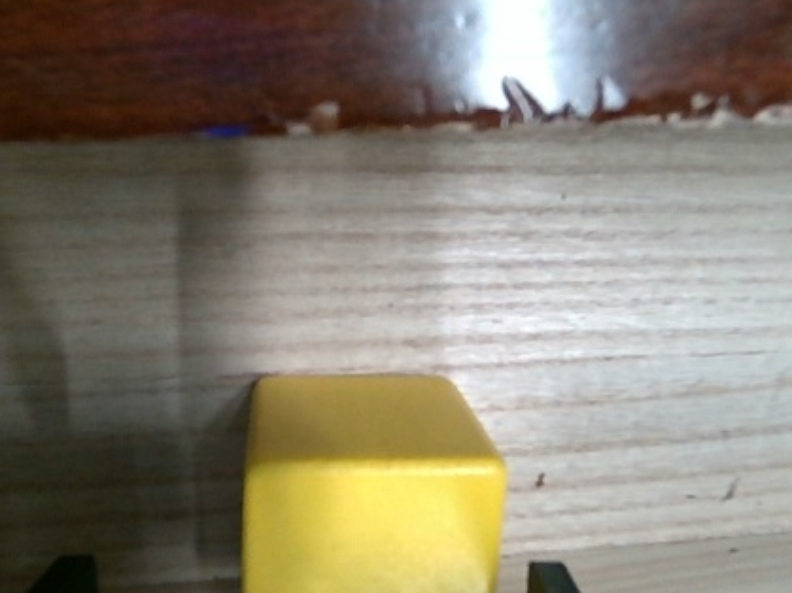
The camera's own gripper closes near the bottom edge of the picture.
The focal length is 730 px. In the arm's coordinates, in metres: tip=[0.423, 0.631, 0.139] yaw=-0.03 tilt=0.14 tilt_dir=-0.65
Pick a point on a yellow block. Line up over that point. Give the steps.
Yellow block: pixel (367, 529)
Where the gripper would land: (319, 578)
Offset right in the image: about 0.007 m
Offset up in the image: about 0.025 m
Image right, in the arm's axes = (cos(yaw), sin(yaw)) = (cos(-0.03), sin(-0.03)) = (1.000, -0.030)
Image up, in the arm's axes = (-sin(yaw), cos(yaw)) = (0.030, 1.000)
Move = offset right * image right + offset up * image up = 0.007 * (1.000, -0.030) + 0.025 * (0.030, 1.000) = (0.008, 0.025) m
Goal = tip + move = (0.423, 0.631) + (0.008, 0.025) = (0.431, 0.656) m
Length of the move = sqrt(0.008^2 + 0.025^2) = 0.026 m
Already lined up (within 0.02 m)? 0.026 >= 0.02, so no
